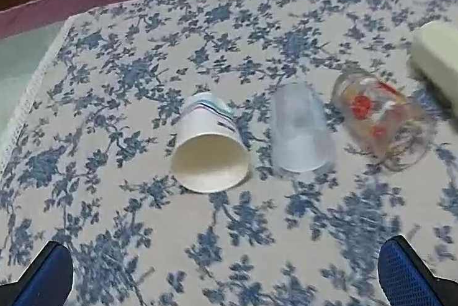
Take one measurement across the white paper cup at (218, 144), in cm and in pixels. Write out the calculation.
True size ≈ 6.3 cm
Opposite edges: (177, 136), (247, 151)
Apparent size = √((247 − 177)² + (151 − 136)²) = 72 px
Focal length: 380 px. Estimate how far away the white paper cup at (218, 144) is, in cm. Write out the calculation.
Distance from the camera = focal length × true size ÷ apparent size = 380 × 6.3 ÷ 72 = 33.2 cm
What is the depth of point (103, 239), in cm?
33.8
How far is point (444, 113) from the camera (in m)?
0.39
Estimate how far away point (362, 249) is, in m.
0.29
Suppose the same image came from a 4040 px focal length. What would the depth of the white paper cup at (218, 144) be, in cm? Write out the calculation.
Distance from the camera = focal length × true size ÷ apparent size = 4040 × 6.3 ÷ 72 = 353.5 cm
